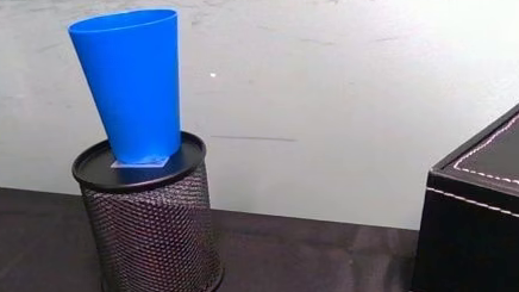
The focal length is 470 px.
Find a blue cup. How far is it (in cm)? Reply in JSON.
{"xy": [133, 84], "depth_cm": 25.8}
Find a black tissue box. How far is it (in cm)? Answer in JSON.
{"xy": [511, 237], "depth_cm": 22.3}
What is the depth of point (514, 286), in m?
0.233
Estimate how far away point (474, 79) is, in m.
0.516
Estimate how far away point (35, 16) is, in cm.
69.4
